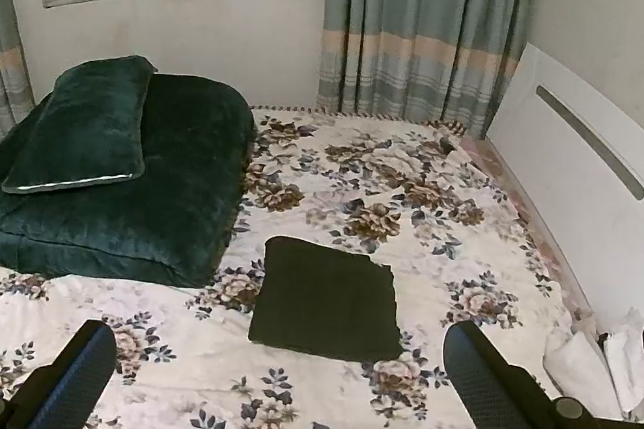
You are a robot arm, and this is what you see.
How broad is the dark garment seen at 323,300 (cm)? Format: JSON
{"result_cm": 30.1}
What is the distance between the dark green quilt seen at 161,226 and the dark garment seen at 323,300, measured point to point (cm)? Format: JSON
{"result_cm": 39.4}
